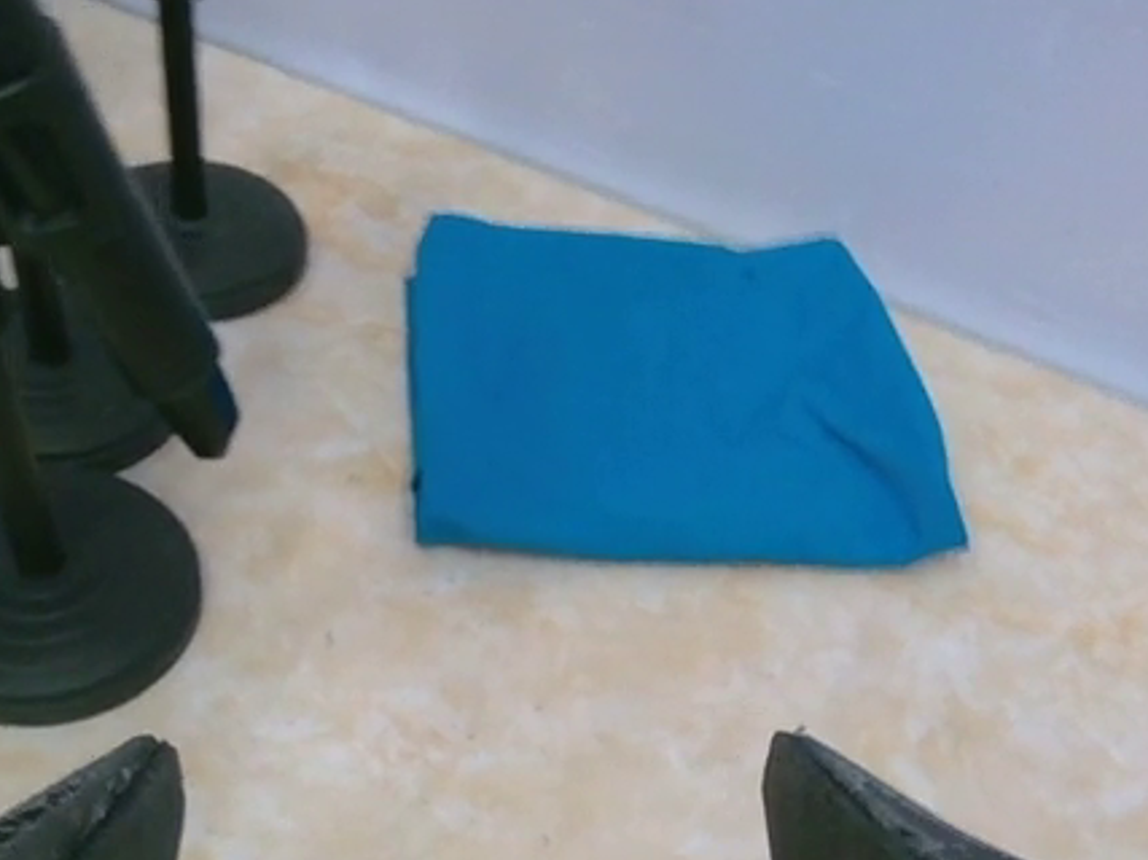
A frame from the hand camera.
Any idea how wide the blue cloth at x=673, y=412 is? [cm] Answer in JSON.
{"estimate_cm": 23.8}
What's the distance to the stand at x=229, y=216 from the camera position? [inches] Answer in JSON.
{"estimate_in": 22.2}
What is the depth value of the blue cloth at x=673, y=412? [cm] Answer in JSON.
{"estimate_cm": 52.4}
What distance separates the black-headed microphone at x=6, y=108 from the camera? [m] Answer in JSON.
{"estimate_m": 0.278}
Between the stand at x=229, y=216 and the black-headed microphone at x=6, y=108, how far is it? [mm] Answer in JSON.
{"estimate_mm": 293}
